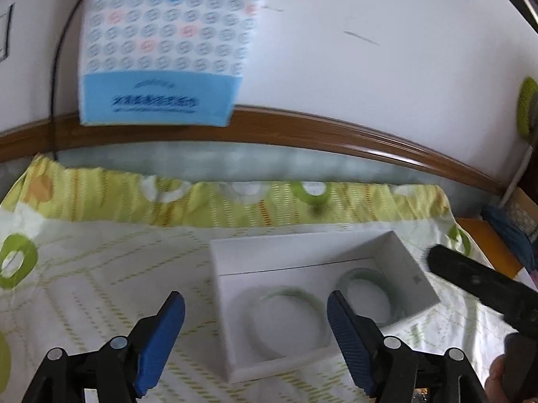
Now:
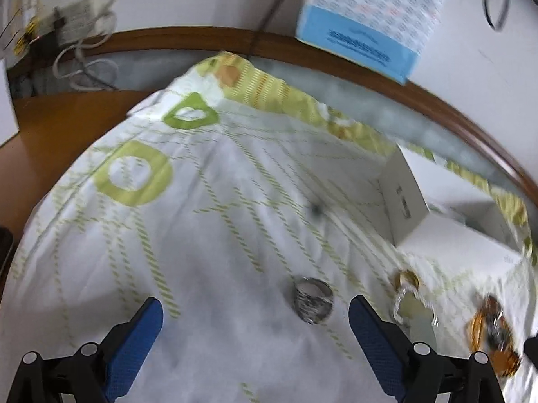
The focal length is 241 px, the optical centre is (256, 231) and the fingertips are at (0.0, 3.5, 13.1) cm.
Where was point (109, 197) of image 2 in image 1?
out of view
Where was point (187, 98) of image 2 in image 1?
[4, 245]
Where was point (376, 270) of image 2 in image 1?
out of view
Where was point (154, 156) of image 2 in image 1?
out of view
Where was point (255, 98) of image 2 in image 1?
[73, 205]
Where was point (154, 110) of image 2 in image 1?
out of view
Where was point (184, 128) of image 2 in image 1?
[9, 286]
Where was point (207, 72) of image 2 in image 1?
[16, 201]
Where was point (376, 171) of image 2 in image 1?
[205, 267]
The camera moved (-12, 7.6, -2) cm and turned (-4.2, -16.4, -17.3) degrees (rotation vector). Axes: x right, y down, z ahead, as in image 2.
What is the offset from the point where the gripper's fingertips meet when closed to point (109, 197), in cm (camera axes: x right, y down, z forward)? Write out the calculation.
Same point in image 1: out of view, so can't triangulate
Estimated depth ≈ 14.1 cm
Right of the camera ≈ -9.9 cm
Down from the camera ≈ -2.4 cm
From the fingertips = (right, down, depth) − fingertips = (-9.9, -2.4, 14.1) − (0.0, 3.5, 13.1) = (-9.9, -5.9, 1.0) cm
Between the fingers? no
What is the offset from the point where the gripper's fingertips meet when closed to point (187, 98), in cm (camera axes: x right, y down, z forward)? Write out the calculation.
Same point in image 1: (4, 245)
Lens distortion: large, but it mostly cancels out here
With the camera's turn undone = (4, 245) rotated by (4.2, 16.4, 17.3) degrees = (123, 175)
Disparity in y = 175 − 98 = 77 px
Pixels from centre = 175 − 231 = -56 px
Depth = (focal length × move down − pixels from centre × move ahead) / disparity = (241 × 7.6 − (-56) × (-2)) / 77 = (1831.6 − 112) / 77 = 1719.6 / 77 = 22.3 cm
Right of the camera ≈ -7.4 cm
Down from the camera ≈ -14.4 cm
From the fingertips = (right, down, depth) − fingertips = (-7.4, -14.4, 22.3) − (0.0, 3.5, 13.1) = (-7.4, -17.9, 9.2) cm
Between the fingers? no
